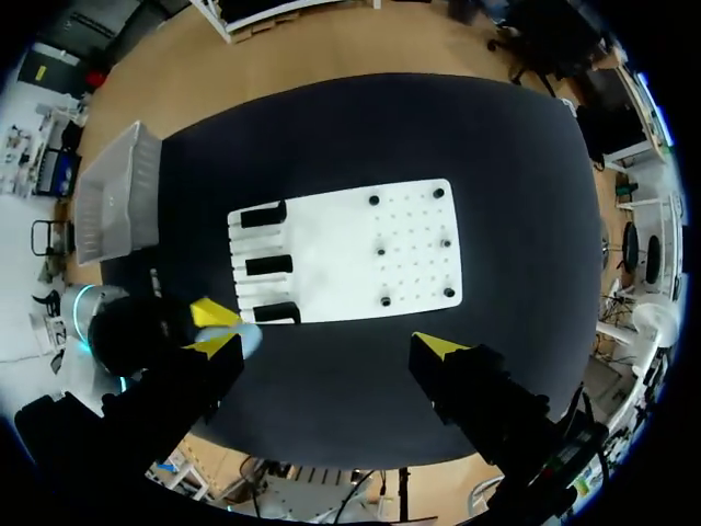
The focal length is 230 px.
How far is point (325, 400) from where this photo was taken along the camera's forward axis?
29.9cm

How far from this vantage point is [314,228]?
281 millimetres

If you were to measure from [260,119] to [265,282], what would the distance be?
238 millimetres

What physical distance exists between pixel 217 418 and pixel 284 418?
0.165 metres

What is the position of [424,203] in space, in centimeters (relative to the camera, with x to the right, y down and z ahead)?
(10.7, -6.3, 26.0)

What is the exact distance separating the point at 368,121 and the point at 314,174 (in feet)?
0.341

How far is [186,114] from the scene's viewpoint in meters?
1.115

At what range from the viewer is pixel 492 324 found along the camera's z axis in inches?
10.17

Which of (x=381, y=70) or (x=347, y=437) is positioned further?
(x=381, y=70)

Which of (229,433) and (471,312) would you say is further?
(229,433)

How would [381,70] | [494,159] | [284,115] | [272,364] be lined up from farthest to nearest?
[381,70], [272,364], [284,115], [494,159]

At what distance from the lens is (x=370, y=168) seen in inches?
10.72

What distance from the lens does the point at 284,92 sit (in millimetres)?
284

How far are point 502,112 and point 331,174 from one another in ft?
0.958

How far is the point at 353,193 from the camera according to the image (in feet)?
0.893

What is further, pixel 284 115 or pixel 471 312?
pixel 284 115

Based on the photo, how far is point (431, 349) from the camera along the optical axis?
0.273 feet

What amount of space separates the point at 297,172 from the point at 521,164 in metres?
0.327

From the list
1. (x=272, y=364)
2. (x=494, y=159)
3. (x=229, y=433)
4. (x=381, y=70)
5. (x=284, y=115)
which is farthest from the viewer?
(x=381, y=70)

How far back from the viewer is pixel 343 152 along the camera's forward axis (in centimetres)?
27.6

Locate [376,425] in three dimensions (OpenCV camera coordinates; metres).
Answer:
(0.064, 0.268, 0.290)

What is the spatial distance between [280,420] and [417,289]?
309mm

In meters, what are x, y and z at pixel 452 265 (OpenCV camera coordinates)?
(0.144, 0.012, 0.259)
